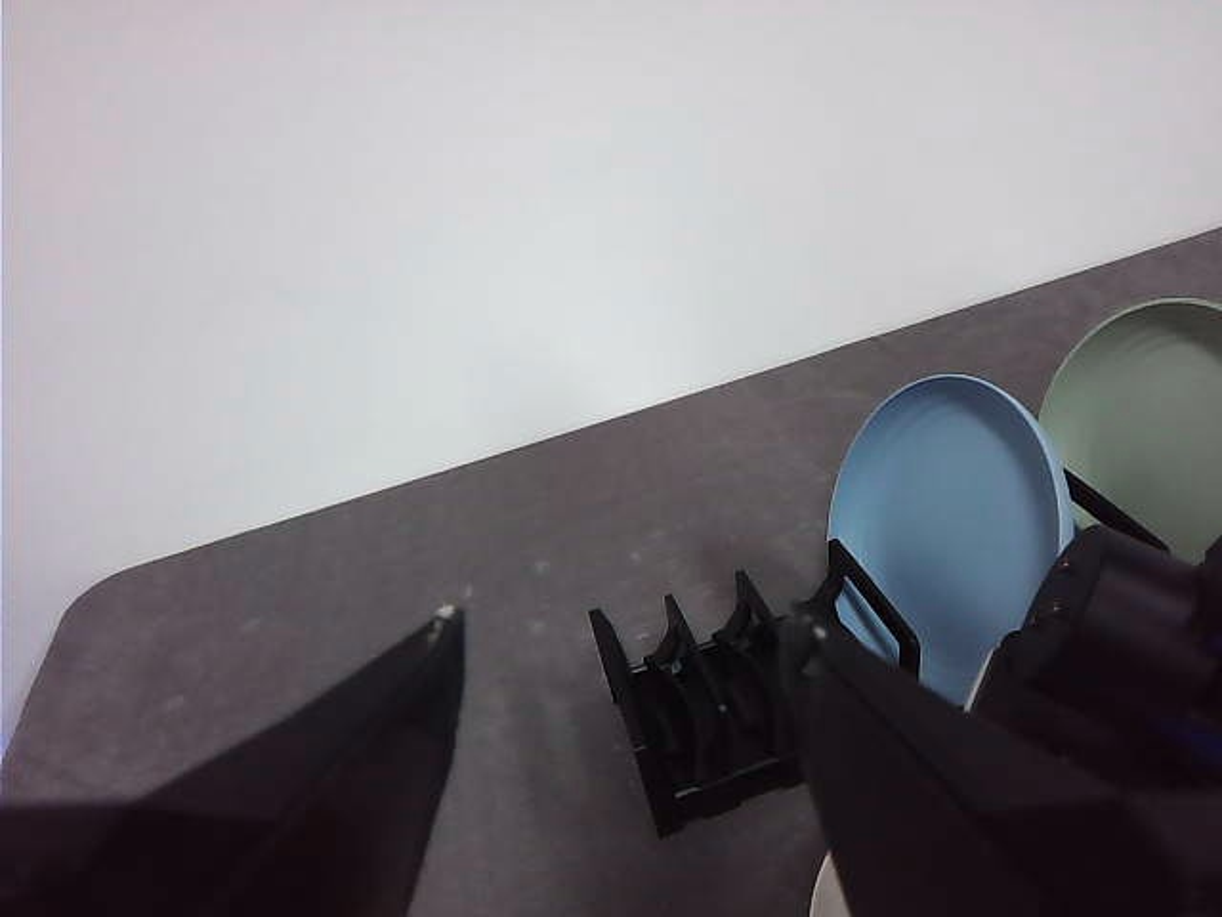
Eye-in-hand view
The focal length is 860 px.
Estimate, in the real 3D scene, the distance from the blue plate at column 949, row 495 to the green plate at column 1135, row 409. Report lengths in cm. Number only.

15.2

